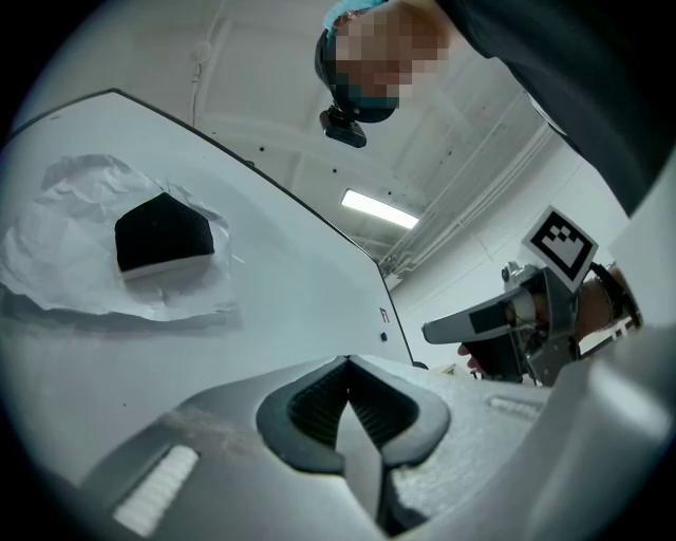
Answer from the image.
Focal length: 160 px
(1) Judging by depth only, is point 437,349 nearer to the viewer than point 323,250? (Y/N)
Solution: N
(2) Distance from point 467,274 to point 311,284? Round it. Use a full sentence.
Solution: Taking depth into account, point 311,284 and point 467,274 are 11 feet apart.
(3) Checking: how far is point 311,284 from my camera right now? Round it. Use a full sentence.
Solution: From the viewpoint of this photo, point 311,284 is 1 foot away.
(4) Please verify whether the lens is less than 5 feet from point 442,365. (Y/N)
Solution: N
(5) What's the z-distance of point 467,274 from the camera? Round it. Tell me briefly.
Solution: By my estimate, point 467,274 is 8 feet from the camera.
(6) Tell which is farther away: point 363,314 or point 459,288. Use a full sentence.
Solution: Between point 363,314 and point 459,288, the object deeper in the scene is point 459,288.
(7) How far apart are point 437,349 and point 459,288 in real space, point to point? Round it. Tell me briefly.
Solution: As the crow flies, point 437,349 to point 459,288 is 4 feet.
